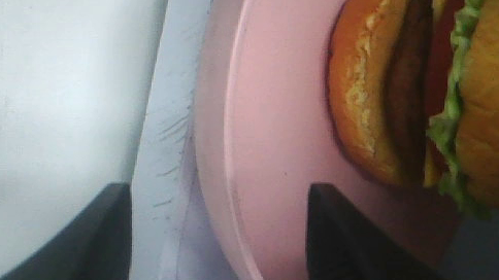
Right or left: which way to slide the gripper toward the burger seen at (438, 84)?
My answer: right.
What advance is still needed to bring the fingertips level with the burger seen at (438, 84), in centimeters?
8.8 centimeters or so.
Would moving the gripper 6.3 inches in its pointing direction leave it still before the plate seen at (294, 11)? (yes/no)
no
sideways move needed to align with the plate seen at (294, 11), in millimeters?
Should be 32 millimeters to the right.
